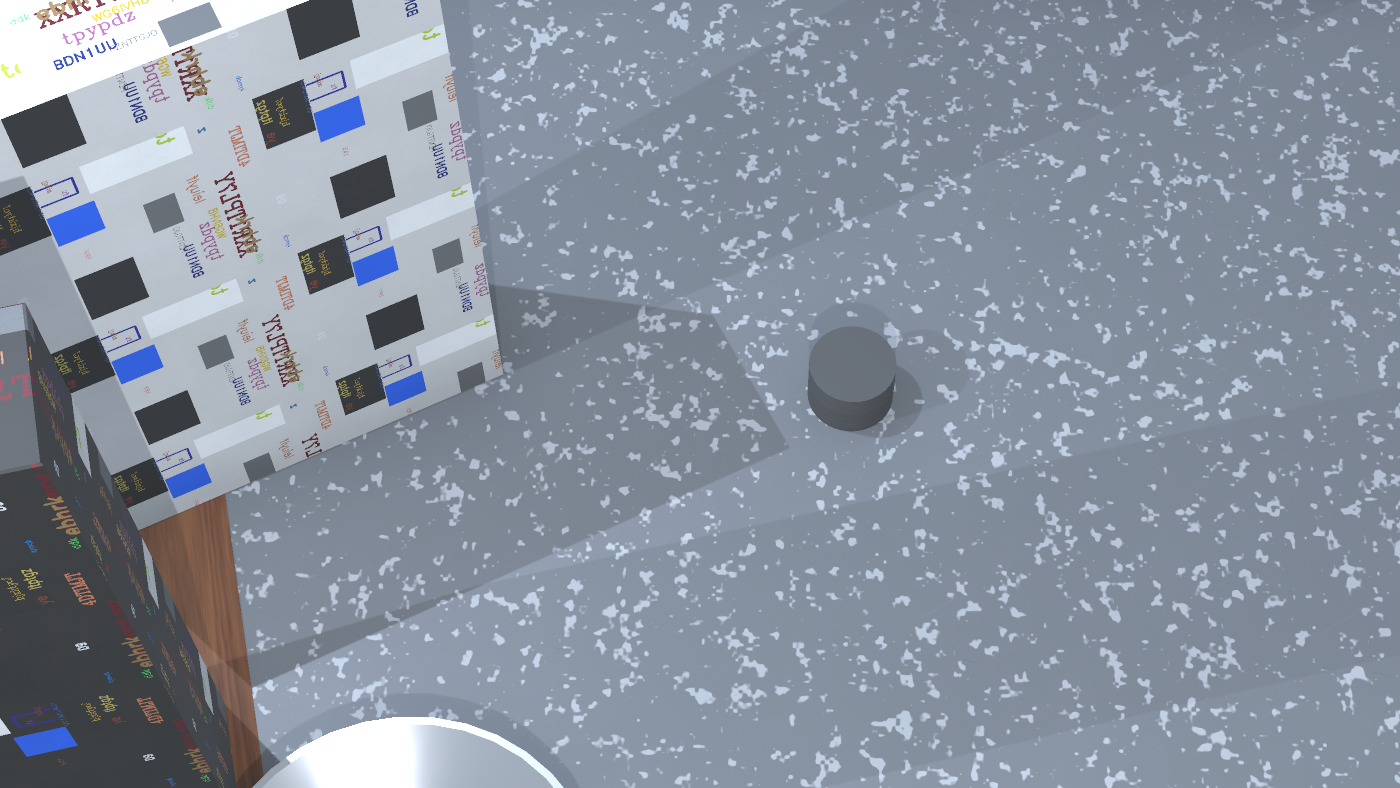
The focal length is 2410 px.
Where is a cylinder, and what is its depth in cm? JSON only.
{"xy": [851, 378], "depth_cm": 101.0}
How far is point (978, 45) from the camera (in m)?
1.125
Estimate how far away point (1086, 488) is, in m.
1.013
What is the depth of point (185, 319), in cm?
89.9
